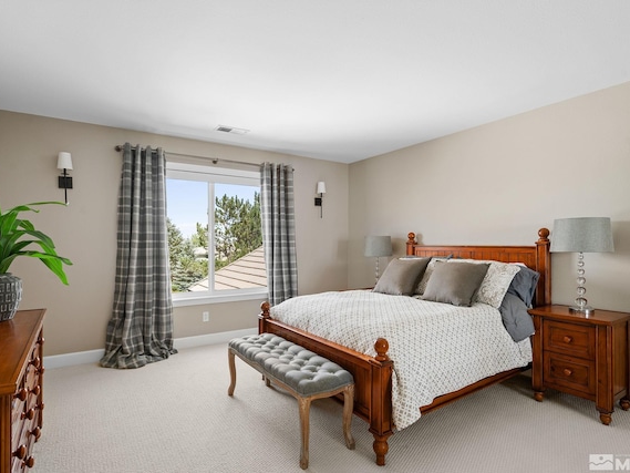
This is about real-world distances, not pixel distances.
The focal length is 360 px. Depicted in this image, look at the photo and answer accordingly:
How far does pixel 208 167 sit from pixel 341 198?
2.09 metres

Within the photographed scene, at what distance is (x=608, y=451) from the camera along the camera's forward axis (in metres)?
2.24

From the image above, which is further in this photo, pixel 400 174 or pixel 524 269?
pixel 400 174

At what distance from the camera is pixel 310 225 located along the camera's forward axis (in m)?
5.20

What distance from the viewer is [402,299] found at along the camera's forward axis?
3300mm

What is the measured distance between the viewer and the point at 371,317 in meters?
2.60

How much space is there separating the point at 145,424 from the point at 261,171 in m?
3.16

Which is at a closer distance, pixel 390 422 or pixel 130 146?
pixel 390 422

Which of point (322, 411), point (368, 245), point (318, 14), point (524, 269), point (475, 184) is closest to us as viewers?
point (318, 14)

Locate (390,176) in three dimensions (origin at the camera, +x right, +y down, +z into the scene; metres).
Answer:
(1.01, -0.81, 4.91)

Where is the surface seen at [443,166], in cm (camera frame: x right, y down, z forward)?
(149, -81, 424)

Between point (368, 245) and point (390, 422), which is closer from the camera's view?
point (390, 422)

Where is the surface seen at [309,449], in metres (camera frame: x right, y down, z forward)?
(-0.04, 1.32, 2.23)

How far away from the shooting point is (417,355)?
2269 millimetres

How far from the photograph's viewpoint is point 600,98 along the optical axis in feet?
9.94

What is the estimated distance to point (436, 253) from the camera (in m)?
4.21

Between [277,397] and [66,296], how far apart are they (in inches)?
93.6

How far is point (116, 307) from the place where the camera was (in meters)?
3.72

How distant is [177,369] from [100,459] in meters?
1.46

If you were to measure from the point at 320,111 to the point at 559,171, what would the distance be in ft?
7.22

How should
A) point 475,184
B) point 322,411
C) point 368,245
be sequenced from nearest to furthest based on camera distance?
1. point 322,411
2. point 475,184
3. point 368,245

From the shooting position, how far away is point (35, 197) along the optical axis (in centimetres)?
342

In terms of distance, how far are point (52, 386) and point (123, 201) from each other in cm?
184
